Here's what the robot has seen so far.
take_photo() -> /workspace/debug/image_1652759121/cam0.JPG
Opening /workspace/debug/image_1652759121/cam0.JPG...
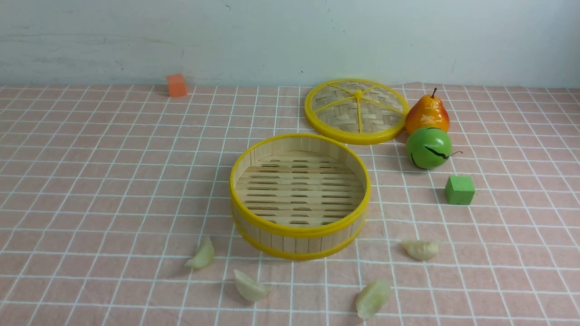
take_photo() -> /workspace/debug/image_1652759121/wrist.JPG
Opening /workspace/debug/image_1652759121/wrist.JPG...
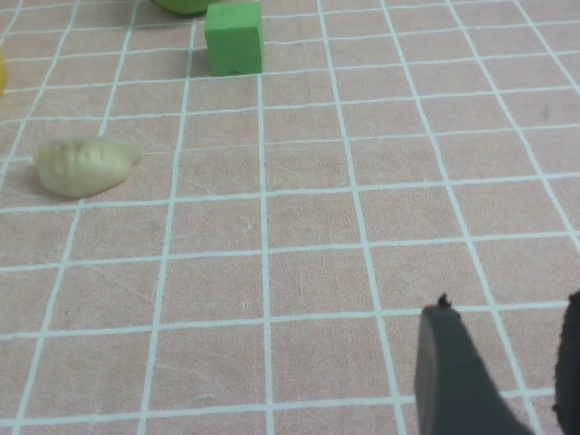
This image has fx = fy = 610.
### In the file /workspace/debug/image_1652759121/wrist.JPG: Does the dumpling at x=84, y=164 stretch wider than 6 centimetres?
No

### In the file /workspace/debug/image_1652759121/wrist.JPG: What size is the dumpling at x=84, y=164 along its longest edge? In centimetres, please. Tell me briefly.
Roughly 5.4 centimetres at its longest.

